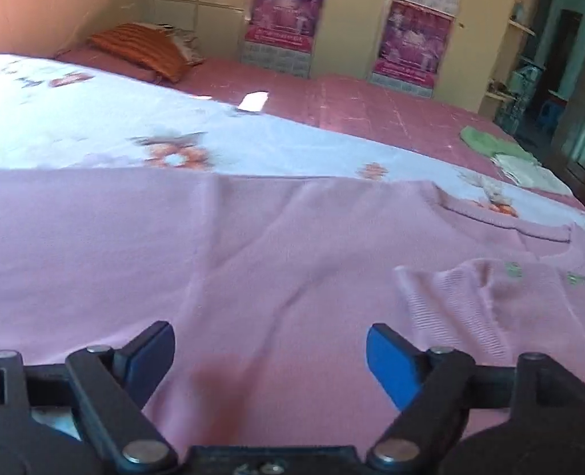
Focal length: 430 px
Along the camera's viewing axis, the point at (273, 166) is 13.0 in out.
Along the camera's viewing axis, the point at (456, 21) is 80.7 in out.
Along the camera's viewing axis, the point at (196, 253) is 8.8 in out.
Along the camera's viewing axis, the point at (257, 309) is 7.9 in out.
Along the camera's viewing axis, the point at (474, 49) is 83.8 in out.
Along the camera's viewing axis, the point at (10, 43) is 38.2 in out.
